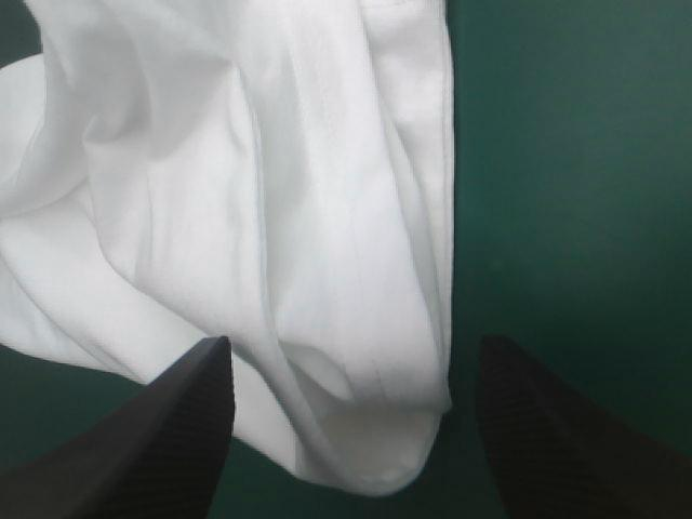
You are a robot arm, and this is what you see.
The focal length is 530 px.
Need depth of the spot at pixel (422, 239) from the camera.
148mm.
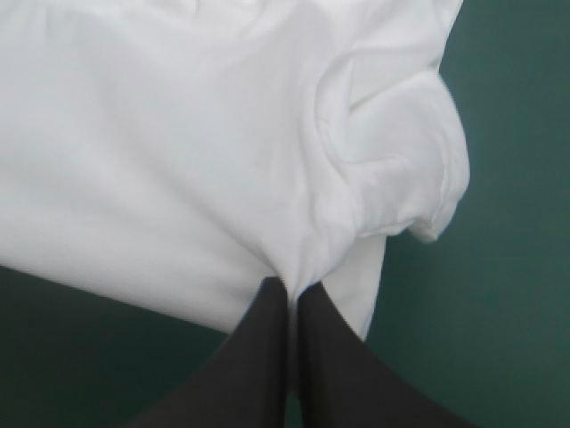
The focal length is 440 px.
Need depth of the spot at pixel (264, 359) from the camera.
79mm.
